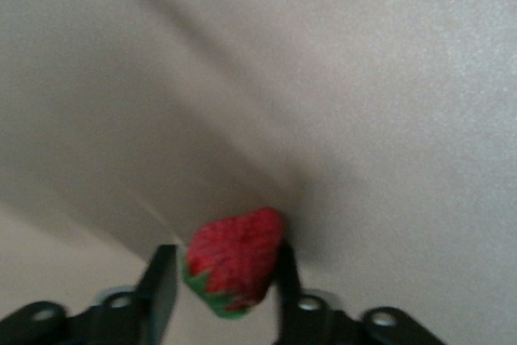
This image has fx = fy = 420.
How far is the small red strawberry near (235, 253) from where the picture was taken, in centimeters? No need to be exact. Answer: approx. 13 cm
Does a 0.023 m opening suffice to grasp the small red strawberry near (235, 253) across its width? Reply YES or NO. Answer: NO
